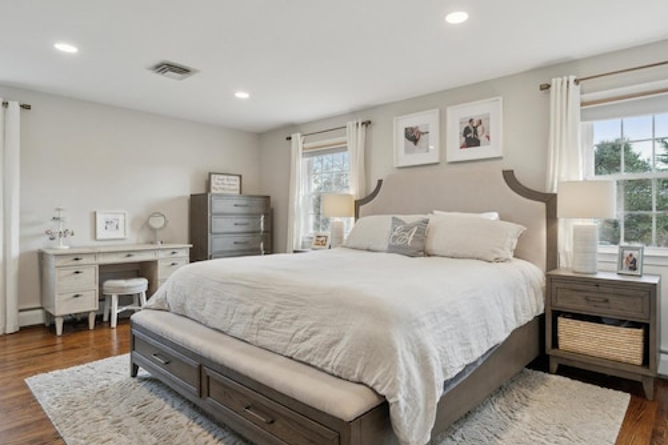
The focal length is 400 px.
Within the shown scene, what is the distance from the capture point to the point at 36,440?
2.06 meters

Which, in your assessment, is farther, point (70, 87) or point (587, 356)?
point (70, 87)

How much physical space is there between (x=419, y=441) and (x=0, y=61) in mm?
4163

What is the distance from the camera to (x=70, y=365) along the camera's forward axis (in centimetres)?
307

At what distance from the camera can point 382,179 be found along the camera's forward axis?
442 cm

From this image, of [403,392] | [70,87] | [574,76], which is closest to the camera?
[403,392]

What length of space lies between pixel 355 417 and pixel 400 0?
2.20 metres

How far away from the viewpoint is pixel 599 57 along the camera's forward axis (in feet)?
9.81

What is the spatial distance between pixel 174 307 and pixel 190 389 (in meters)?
0.64

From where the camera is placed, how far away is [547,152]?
10.6 ft

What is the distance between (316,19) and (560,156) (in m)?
2.13

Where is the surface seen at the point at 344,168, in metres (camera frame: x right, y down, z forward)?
(0.15, -0.68, 5.03)

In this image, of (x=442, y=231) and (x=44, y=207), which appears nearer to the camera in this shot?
(x=442, y=231)

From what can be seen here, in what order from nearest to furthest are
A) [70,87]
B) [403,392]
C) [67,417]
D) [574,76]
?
[403,392]
[67,417]
[574,76]
[70,87]

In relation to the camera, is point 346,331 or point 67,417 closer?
point 346,331

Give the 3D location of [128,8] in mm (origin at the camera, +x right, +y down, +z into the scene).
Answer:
(-1231, -1290, 2468)

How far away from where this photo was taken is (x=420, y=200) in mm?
3883

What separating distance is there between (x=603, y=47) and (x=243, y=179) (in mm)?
4572

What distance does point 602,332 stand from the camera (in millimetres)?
2508

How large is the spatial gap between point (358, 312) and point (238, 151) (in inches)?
184

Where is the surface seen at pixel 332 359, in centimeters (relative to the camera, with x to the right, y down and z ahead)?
(0, 57, 165)

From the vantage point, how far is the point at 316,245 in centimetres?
483

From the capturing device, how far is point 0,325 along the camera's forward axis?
12.8ft
